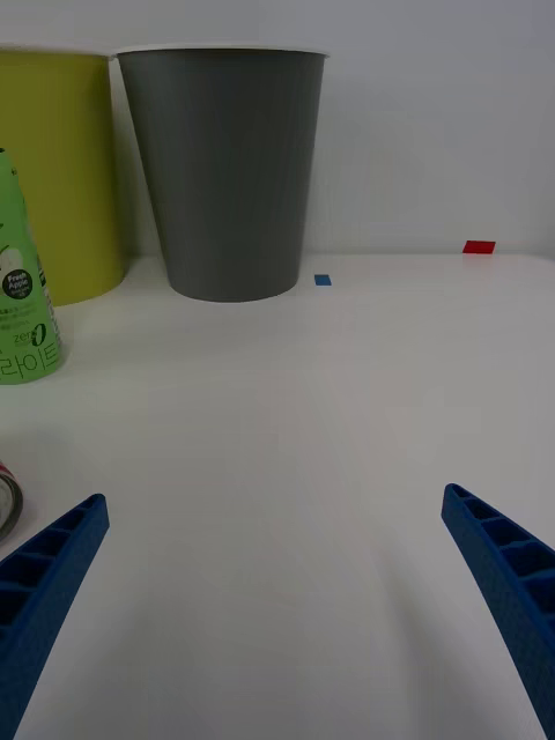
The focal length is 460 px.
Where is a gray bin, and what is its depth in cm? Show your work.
Position in the image: (226, 160)
Opposite edges: (218, 301), (221, 49)
Size in pixels = √((221 − 218)² + (301 − 49)²) = 252 px
Actual size ≈ 22.6 cm
Distance from the camera = focal length × actual size ÷ size in pixels = 460 × 22.6 ÷ 252 = 41.3 cm
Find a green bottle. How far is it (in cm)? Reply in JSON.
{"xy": [29, 338], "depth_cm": 34.0}
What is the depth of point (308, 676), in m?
0.18
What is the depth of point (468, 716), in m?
0.17
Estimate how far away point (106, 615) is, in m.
0.20
